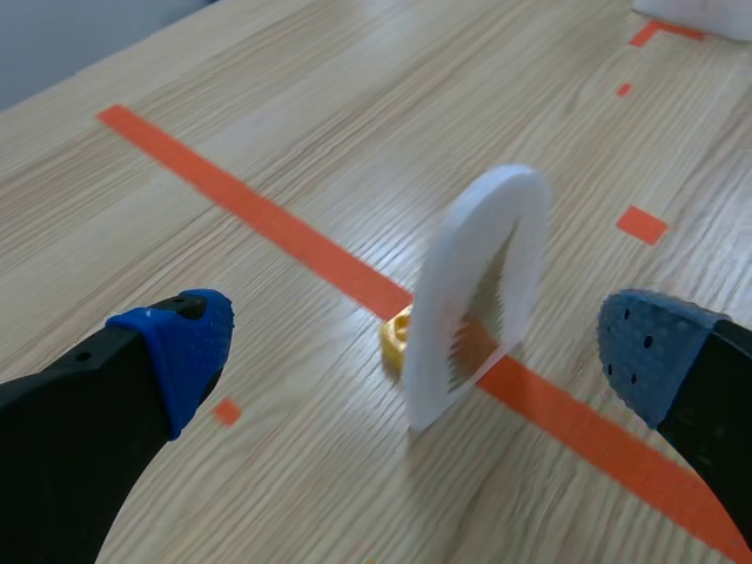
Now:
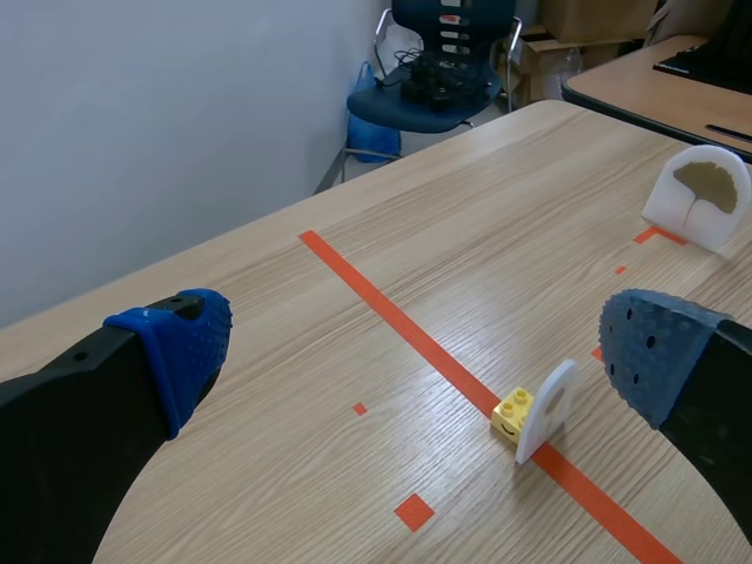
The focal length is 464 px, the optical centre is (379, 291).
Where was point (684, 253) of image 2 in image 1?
[707, 50]
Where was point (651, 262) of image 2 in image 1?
[664, 71]
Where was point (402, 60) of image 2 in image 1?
out of view
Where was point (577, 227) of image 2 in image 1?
[543, 38]
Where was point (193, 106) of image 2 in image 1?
out of view
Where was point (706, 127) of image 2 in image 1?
out of view
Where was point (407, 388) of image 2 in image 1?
[313, 350]
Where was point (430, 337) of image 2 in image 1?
[343, 247]
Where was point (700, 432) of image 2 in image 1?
on the gripper
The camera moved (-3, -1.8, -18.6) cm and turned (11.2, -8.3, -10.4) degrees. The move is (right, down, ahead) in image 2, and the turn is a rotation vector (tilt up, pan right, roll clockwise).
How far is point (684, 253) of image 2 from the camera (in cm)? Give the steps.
Same point in image 1: (707, 50)
Lens distortion: small
Without the rotation = (707, 50) rotated by (-11.2, 8.3, 10.4) degrees = (825, 204)
Disparity in x = 825 - 684 = 141 px
Pixels from centre = 825 - 379 = 446 px
Depth = (focal length * move right - pixels from centre * move ahead) / disparity = (464 * (-3) - 446 * (-18.6)) / 141 = (-1392 - (-8295.6)) / 141 = 6903.6 / 141 = 49.0 cm
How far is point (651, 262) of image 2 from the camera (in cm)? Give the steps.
Same point in image 1: (664, 71)
Lens distortion: small
Without the rotation = (664, 71) rotated by (-11.2, 8.3, 10.4) degrees = (774, 218)
Disparity in x = 774 - 651 = 123 px
Pixels from centre = 774 - 379 = 395 px
Depth = (focal length * move right - pixels from centre * move ahead) / disparity = (464 * (-3) - 395 * (-18.6)) / 123 = (-1392 - (-7347)) / 123 = 5955 / 123 = 48.4 cm
